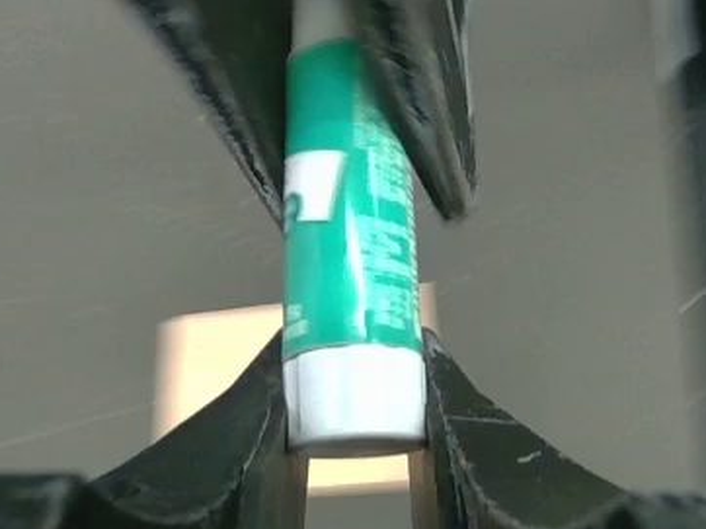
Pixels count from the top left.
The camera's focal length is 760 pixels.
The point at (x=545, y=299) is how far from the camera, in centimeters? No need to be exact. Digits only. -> 44
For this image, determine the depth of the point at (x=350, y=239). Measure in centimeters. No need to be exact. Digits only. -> 11
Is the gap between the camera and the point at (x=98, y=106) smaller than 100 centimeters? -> Yes
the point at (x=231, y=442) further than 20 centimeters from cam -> No
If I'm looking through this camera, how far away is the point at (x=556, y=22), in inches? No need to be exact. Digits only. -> 20
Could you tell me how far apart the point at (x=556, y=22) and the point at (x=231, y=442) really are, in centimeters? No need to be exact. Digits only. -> 47
